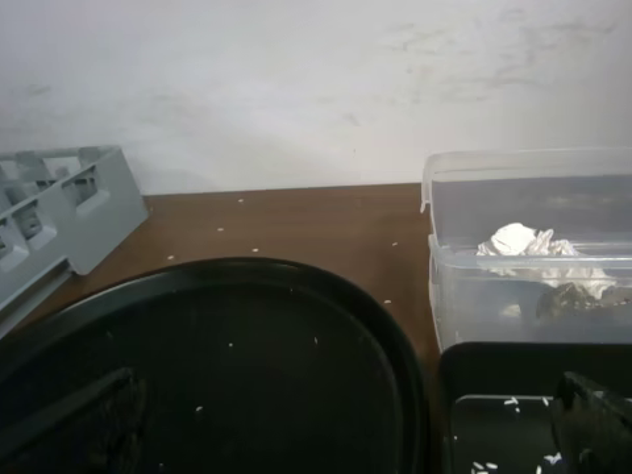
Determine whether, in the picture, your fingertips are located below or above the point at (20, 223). below
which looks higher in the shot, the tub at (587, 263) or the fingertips the tub at (587, 263)
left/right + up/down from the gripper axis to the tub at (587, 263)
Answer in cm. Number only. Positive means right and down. (13.9, 4.6)
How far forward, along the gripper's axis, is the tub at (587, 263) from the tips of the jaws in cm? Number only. 14.7
